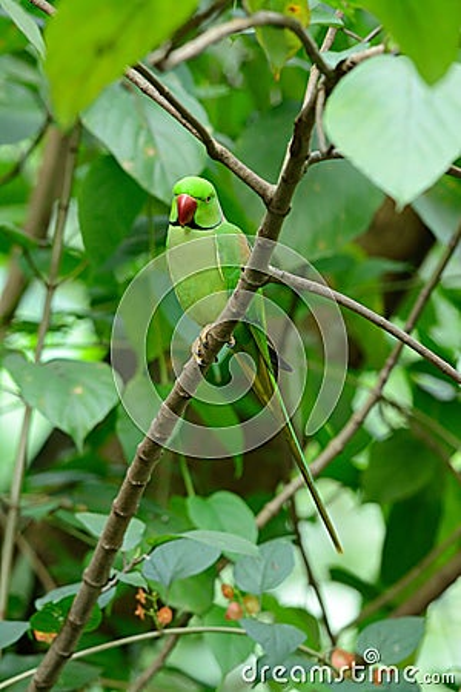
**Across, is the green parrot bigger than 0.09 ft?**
Yes.

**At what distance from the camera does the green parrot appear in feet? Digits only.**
4.6

